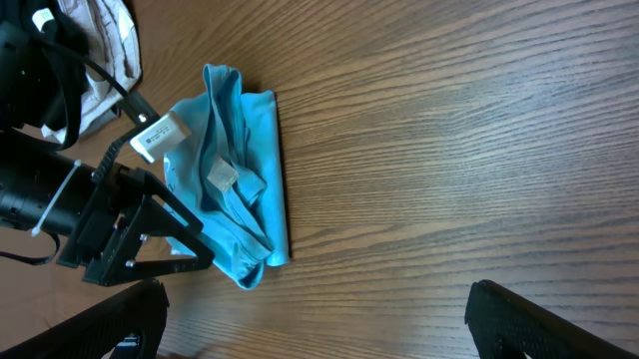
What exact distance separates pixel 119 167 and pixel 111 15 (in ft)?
1.44

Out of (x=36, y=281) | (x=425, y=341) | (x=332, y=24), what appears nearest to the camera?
(x=425, y=341)

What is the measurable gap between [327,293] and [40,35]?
0.59 m

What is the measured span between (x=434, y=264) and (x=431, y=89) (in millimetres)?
152

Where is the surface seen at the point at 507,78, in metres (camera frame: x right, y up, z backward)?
(0.146, 0.076, -0.245)

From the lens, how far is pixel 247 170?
35.3 centimetres

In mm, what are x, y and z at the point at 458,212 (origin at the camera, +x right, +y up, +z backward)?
(118, -29, -268)

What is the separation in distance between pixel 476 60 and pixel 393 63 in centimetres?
7.0

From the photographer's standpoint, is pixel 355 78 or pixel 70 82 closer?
pixel 70 82

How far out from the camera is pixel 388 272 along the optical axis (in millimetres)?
304

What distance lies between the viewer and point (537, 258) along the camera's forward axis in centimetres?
23.8

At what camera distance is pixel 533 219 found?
23.8 centimetres

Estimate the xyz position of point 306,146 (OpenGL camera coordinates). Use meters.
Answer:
(-0.011, 0.035, -0.354)

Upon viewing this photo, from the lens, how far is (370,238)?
31.4cm

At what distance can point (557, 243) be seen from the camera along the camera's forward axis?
231 millimetres

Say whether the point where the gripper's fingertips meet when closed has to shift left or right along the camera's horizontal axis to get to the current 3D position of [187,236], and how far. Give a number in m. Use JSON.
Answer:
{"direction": "left", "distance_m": 0.106}

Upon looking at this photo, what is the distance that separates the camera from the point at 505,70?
0.25 m

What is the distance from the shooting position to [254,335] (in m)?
0.41

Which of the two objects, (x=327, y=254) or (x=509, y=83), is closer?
(x=509, y=83)

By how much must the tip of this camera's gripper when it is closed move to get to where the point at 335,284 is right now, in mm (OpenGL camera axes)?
(20, -76, -243)

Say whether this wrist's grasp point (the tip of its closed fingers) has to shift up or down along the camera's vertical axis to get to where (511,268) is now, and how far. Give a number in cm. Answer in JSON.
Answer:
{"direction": "down", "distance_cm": 3.5}

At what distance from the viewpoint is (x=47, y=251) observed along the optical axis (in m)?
0.81

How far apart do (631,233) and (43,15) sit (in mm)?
765

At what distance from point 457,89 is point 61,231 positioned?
327mm

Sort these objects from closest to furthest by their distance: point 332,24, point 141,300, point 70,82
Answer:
point 141,300 → point 70,82 → point 332,24

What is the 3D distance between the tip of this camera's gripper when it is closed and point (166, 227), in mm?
195
